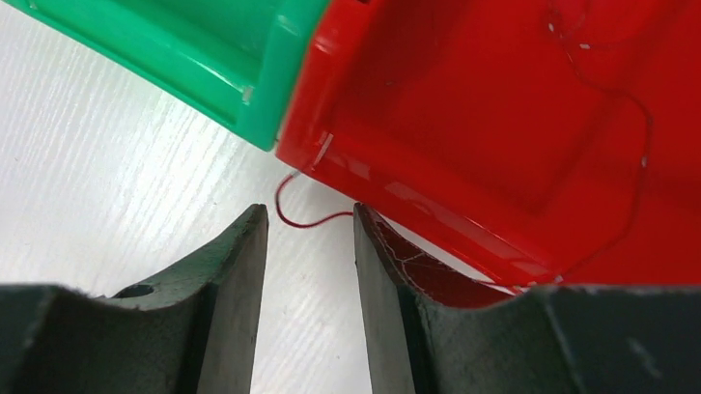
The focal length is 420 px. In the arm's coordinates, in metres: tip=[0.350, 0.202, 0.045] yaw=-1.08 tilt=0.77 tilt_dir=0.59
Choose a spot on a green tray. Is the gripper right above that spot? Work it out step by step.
Green tray: at (196, 3)
Where the gripper would land: (317, 191)
Gap right in the picture ≈ -0.052 m
Gap up in the picture ≈ 0.081 m
Picture right, in the arm's axes = (cos(yaw), sin(yaw)) = (cos(-1.08), sin(-1.08)) = (0.471, -0.882)
Picture up, in the arm's axes = (-sin(yaw), cos(yaw)) = (0.882, 0.471)
Move = gap right × picture right + gap up × picture up = -0.052 × (0.471, -0.882) + 0.081 × (0.882, 0.471) = (0.047, 0.084) m
New position = tip + move = (0.350, 0.202) + (0.047, 0.084) = (0.397, 0.286) m
Length of the move = √(0.047² + 0.084²) = 0.096 m
Lined up (within 0.02 m)? 0.096 ≥ 0.02, so no
